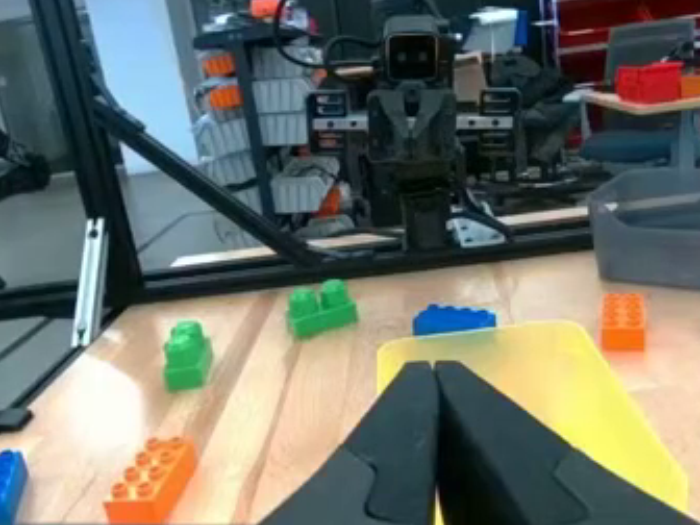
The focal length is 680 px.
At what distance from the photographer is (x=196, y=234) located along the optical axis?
3838mm

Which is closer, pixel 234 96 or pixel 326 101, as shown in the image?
pixel 326 101

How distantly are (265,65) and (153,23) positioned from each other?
292.9 cm

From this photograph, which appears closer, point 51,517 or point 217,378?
point 51,517

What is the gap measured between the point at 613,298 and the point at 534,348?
173mm

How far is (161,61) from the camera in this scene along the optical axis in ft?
16.945

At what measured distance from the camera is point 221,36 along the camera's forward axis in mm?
2576

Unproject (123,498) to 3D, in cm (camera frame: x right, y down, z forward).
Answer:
(-13.0, 13.6, 38.7)

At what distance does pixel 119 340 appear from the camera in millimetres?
683

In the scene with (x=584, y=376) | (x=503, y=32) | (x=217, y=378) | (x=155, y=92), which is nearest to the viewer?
(x=584, y=376)

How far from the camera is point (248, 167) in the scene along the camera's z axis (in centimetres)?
273.2

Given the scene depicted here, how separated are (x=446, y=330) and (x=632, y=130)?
2959 mm

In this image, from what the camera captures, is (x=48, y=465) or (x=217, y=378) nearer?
(x=48, y=465)

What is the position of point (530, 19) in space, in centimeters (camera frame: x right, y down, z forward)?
(100.9, -135.2, 375.1)

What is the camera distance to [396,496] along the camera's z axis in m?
0.063

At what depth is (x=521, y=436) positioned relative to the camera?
0.076 m

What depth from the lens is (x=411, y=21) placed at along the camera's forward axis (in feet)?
1.922

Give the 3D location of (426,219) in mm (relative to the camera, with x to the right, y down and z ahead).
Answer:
(84, -46, 739)

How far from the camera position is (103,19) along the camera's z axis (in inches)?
201.42

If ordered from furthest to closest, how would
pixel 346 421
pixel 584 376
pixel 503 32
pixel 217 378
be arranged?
1. pixel 503 32
2. pixel 217 378
3. pixel 346 421
4. pixel 584 376

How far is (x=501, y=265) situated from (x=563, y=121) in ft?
9.711

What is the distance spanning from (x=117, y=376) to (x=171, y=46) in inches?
196.19
